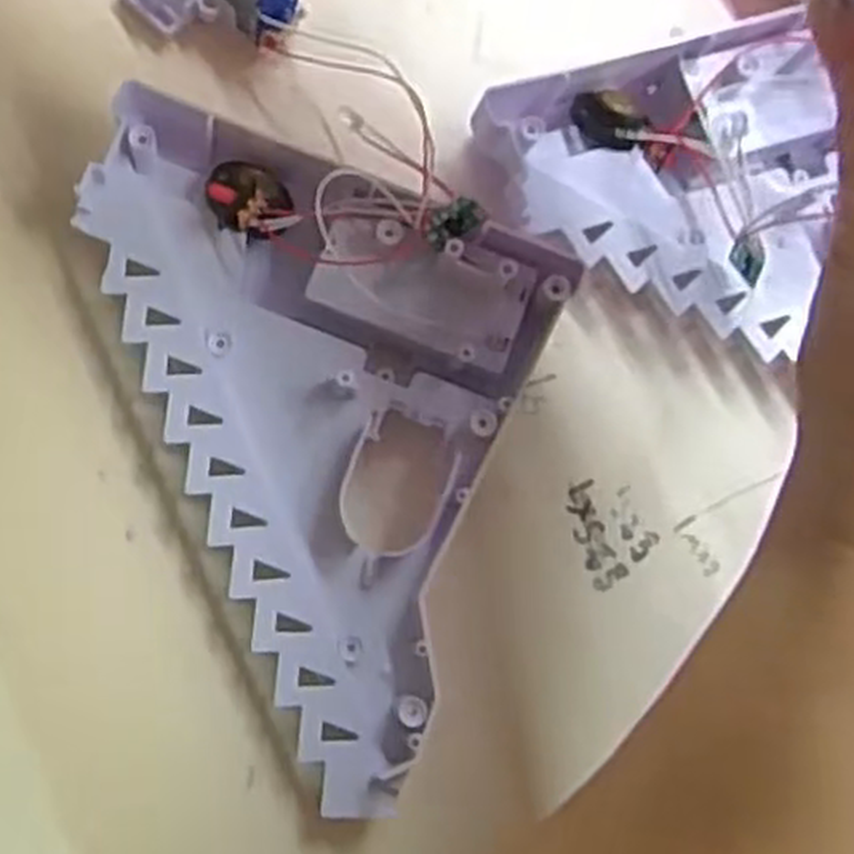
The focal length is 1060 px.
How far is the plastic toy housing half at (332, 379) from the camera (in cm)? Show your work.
Edges: (521, 238), (322, 818)
Real span: about 16.6 cm
Span in the image = sqrt((521 - 322)^2 + (818 - 238)^2) = 613 px
Depth = focal length * real span / span in the image = 1060 * 16.6 / 613 = 28.7 cm
